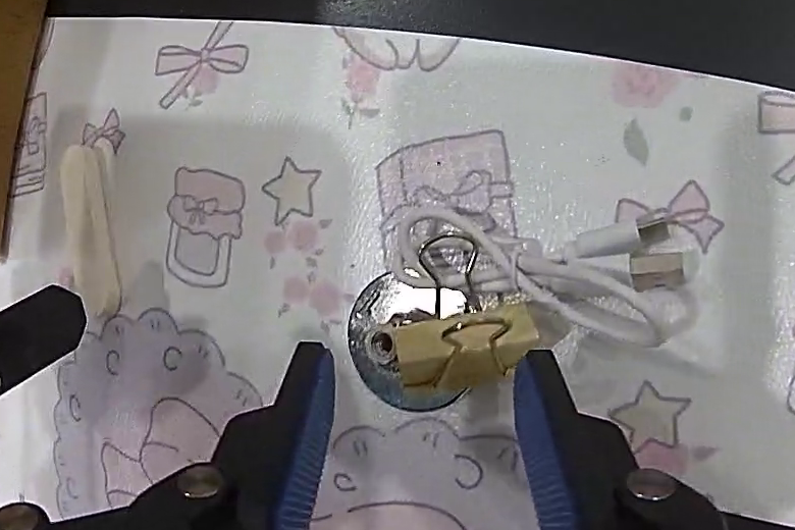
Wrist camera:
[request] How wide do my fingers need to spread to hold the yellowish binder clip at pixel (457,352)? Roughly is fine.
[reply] About 2 cm, judging by the image.
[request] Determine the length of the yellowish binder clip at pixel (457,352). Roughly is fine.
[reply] It comes to about 3 cm.
